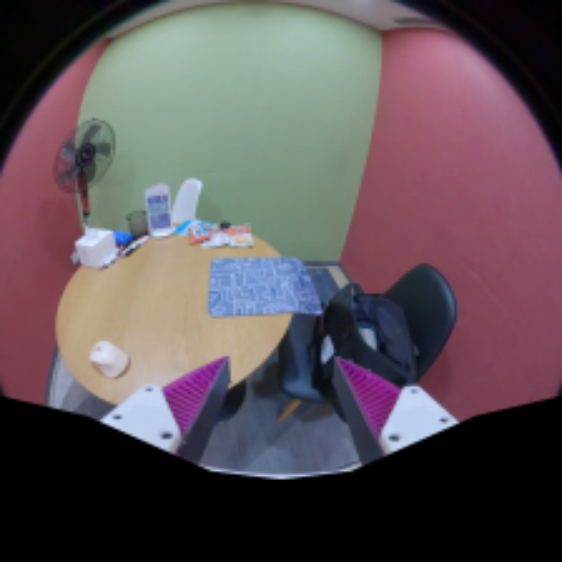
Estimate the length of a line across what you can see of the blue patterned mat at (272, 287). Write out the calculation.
True size ≈ 29.9 cm
Edges: (209, 287), (314, 287)
Apparent size = 314 - 209 = 105 px
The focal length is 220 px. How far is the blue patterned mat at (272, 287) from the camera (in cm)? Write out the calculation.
Distance from the camera = focal length × true size / apparent size = 220 × 29.9 / 105 = 62.6 cm
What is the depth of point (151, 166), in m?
1.189
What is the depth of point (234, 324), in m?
0.488
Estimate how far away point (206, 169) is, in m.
1.329
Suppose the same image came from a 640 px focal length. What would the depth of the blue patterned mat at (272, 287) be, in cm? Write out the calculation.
Distance from the camera = focal length × true size / apparent size = 640 × 29.9 / 105 = 182.2 cm
